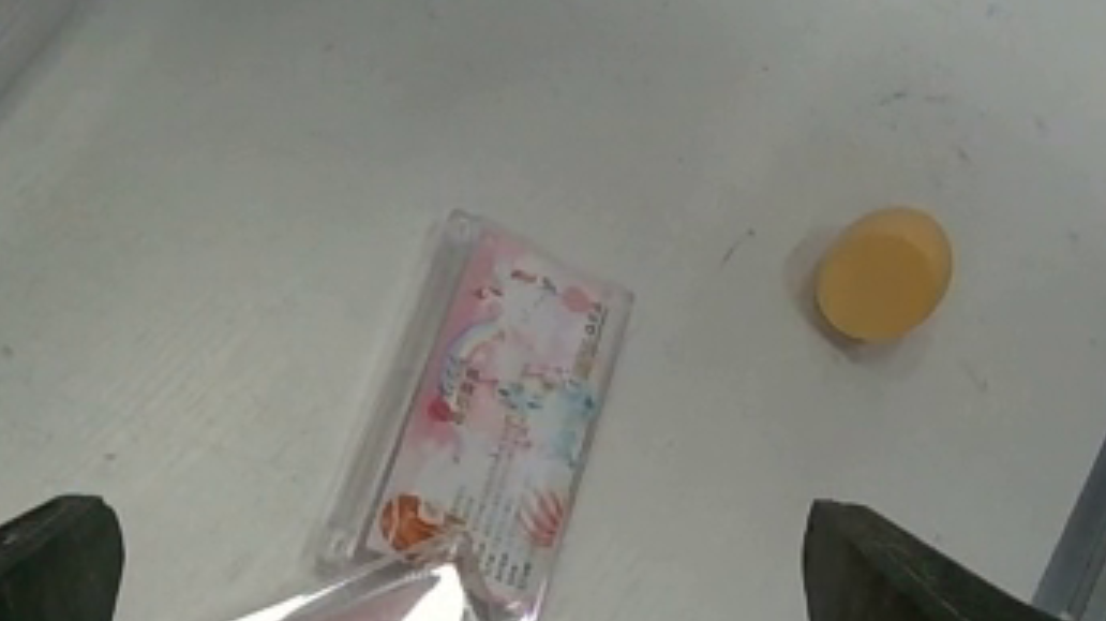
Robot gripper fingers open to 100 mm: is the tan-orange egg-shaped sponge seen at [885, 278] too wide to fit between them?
nope
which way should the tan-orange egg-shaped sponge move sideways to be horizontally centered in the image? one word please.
left
